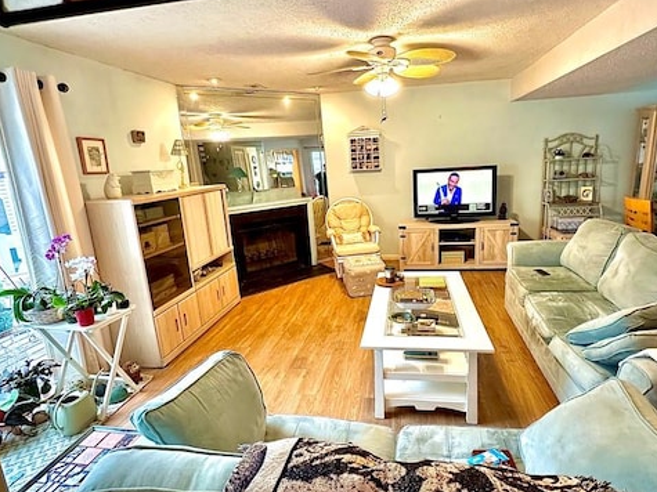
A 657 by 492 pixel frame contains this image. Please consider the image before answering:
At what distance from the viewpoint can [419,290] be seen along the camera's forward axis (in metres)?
2.52

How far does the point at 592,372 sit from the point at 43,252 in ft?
10.6

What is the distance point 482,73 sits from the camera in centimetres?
385

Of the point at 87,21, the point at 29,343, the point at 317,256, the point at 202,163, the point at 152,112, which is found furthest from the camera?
the point at 317,256

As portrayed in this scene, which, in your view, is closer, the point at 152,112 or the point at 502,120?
the point at 152,112

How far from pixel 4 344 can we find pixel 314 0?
9.26 ft

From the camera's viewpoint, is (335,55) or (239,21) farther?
(335,55)

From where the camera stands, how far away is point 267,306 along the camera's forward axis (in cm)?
381

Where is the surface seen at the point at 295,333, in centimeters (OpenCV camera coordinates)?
(-27, 77, 312)

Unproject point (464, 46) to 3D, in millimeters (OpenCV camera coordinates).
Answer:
(1154, -1689, 2786)

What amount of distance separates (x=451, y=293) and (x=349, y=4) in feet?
6.63

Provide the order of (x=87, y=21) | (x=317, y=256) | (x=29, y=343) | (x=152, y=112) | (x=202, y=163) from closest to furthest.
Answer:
(x=87, y=21), (x=29, y=343), (x=152, y=112), (x=202, y=163), (x=317, y=256)

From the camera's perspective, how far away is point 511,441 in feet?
4.16

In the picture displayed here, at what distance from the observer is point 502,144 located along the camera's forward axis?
443cm

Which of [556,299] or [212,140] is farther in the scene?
[212,140]

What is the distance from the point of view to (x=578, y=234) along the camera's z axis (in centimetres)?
285

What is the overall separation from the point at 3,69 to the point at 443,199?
4128 mm

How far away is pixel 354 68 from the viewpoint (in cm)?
326

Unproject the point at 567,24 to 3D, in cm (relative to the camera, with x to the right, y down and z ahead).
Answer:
(174, -161, 234)

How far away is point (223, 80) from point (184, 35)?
4.60 ft

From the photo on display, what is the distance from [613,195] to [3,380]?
6256 millimetres

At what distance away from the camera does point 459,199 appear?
4.39 meters

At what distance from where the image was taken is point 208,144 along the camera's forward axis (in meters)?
4.25
